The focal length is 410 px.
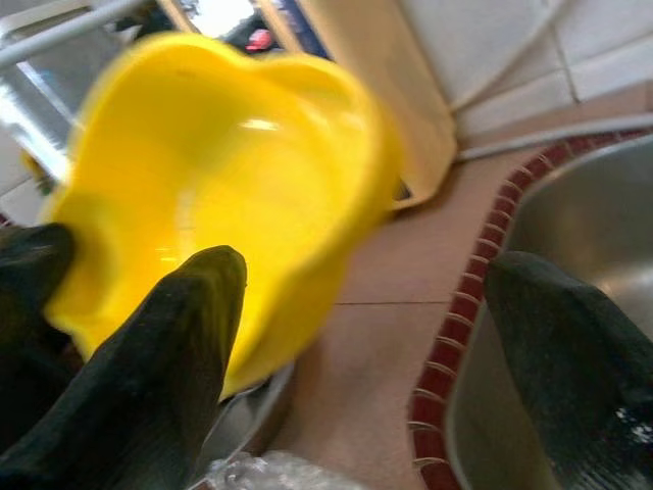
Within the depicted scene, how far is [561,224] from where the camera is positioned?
35.2cm

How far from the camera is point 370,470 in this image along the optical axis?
8.50 inches

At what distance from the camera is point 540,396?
7.6 cm

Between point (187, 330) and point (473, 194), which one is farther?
point (473, 194)

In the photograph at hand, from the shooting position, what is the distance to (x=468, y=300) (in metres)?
0.278

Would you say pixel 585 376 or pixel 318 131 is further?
pixel 318 131

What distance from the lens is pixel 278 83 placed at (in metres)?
0.102

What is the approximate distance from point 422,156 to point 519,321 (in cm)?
29.9

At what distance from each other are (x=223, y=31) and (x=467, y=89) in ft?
0.845

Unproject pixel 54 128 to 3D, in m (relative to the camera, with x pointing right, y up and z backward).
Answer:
(-0.286, 0.120, -0.431)

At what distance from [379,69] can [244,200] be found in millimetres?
234

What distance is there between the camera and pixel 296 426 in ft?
0.883

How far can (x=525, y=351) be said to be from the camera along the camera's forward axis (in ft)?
0.268

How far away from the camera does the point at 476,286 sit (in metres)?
0.286

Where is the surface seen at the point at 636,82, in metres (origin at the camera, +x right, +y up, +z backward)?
(0.278, 0.141, -0.360)

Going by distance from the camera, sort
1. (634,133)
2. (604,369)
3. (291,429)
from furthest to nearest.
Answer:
(634,133) → (291,429) → (604,369)

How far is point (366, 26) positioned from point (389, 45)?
3.0cm

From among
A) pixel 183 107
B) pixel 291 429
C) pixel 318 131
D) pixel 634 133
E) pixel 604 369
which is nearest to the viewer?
pixel 604 369

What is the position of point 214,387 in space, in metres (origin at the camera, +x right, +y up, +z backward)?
(-0.021, -0.028, -0.078)

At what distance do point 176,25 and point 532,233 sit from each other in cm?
36.2

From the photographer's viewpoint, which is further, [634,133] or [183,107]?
[634,133]

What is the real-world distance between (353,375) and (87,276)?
183 millimetres

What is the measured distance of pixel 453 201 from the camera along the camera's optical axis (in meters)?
0.381
